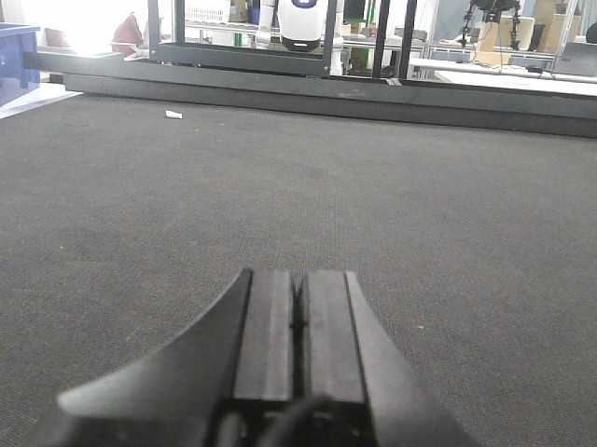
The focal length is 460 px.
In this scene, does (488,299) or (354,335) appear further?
(488,299)

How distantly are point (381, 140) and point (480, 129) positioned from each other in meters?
0.272

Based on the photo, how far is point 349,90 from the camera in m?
1.000

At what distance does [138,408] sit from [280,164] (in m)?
0.623

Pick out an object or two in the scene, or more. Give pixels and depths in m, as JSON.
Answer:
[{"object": "white scrap", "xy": [174, 114], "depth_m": 0.910}]

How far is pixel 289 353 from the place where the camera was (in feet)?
0.273

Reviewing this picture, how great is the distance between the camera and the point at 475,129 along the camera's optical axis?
98.0 cm

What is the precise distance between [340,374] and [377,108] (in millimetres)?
972

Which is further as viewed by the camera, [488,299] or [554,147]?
[554,147]

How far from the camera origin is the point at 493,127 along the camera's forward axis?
3.250ft

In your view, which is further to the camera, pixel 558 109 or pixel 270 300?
pixel 558 109

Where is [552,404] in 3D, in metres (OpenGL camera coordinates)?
(0.159, -0.121, -0.278)

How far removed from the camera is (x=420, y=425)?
2.69 inches

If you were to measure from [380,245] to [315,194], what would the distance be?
144mm

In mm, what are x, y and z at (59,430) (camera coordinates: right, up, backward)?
(-32, -32, -64)

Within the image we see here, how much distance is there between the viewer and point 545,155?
83.1cm

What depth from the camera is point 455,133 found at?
0.941 meters

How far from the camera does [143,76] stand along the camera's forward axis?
103.7 cm
